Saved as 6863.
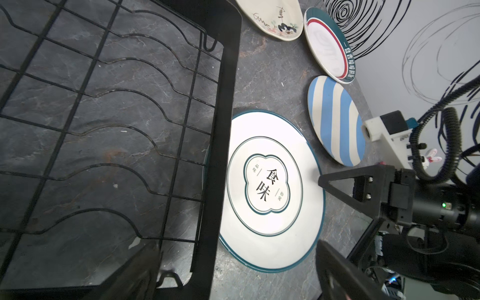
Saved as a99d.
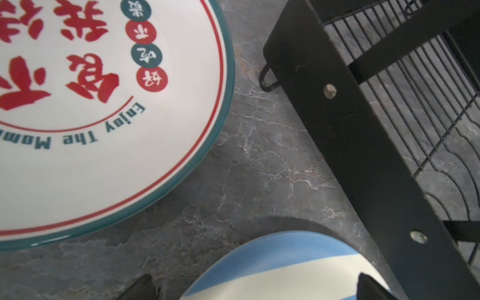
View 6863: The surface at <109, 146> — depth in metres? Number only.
0.166
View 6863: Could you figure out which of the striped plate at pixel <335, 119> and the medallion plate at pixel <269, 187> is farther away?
striped plate
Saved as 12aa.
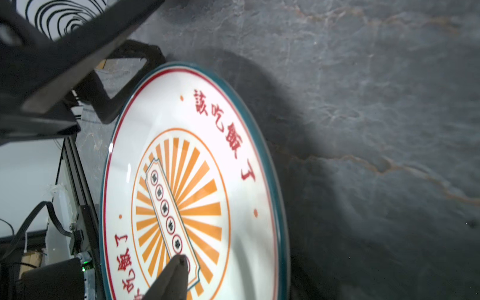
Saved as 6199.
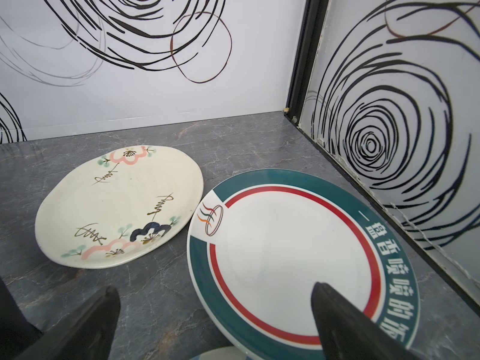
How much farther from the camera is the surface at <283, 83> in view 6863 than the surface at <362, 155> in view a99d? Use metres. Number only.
0.204
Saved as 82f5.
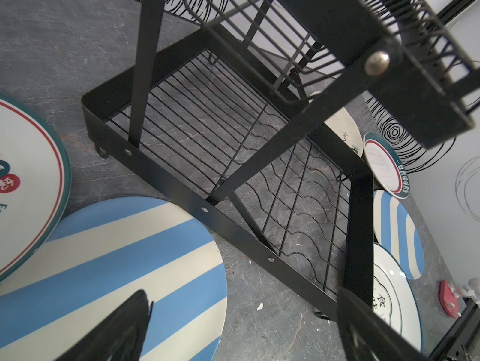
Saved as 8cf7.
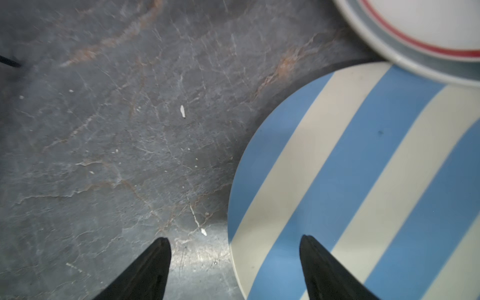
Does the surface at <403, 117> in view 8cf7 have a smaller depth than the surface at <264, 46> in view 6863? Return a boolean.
True
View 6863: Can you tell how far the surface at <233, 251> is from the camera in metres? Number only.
0.194
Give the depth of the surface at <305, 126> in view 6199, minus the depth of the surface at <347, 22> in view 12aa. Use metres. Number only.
0.417
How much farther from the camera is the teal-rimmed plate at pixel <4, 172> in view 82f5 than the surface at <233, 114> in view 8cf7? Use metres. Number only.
0.071
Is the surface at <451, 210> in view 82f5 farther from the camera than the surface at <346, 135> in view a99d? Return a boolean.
True
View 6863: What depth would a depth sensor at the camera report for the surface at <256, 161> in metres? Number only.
0.248
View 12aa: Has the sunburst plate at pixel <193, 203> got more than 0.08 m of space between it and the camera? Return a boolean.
True
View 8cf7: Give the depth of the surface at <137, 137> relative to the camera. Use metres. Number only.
0.135
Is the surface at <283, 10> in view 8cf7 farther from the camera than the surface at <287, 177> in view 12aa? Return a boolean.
True
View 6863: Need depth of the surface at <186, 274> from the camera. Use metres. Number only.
0.174
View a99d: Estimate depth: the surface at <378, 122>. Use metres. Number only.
0.109
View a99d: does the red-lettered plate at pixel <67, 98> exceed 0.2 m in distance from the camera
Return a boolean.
False
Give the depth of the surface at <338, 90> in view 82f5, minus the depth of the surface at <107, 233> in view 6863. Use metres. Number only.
-0.057
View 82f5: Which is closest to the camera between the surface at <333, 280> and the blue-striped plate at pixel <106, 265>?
blue-striped plate at pixel <106, 265>
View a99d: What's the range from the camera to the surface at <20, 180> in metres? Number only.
0.111
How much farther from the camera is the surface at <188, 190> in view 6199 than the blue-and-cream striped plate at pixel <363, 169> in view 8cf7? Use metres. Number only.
0.138
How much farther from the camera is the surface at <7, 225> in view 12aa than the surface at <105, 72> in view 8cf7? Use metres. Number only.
0.303
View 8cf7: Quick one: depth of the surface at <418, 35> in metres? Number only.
0.108
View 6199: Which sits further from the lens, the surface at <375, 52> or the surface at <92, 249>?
surface at <375, 52>
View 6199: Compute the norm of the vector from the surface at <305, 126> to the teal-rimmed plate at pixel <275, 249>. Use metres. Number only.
0.368
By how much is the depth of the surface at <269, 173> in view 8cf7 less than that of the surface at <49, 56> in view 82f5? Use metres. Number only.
0.146
